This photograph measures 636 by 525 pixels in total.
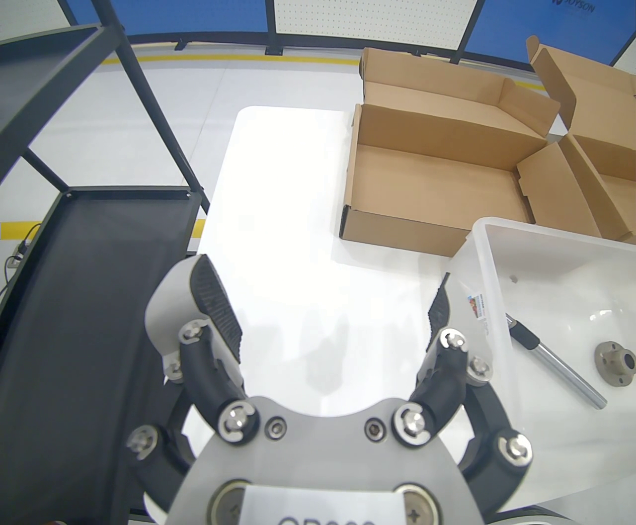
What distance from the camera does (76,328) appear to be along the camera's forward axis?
448 millimetres

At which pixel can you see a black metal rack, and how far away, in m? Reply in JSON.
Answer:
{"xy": [99, 279], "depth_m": 0.512}

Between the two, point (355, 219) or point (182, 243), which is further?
point (182, 243)

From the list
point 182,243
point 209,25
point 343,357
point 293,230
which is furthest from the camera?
point 209,25

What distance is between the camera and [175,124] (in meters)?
1.450

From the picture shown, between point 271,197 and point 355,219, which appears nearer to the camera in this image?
point 355,219

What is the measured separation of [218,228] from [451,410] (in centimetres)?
33.2

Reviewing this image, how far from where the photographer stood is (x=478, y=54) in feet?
5.085

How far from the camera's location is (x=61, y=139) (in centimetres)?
139.7

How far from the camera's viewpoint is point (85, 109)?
1.546 meters

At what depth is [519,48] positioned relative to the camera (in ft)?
4.831

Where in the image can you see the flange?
(615, 364)

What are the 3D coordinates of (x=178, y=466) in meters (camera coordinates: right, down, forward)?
(-0.040, 0.060, 0.067)

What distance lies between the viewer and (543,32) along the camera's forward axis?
1.347 meters

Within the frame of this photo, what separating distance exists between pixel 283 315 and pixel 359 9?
225.5 centimetres

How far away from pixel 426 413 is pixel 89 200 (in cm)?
87.1

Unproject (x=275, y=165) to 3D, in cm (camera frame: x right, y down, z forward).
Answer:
(-5.9, -16.5, 39.2)

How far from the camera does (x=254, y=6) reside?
1533 millimetres

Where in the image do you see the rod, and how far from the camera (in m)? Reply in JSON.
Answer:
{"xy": [556, 366], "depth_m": 0.259}

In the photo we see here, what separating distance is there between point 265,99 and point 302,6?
28.48 inches
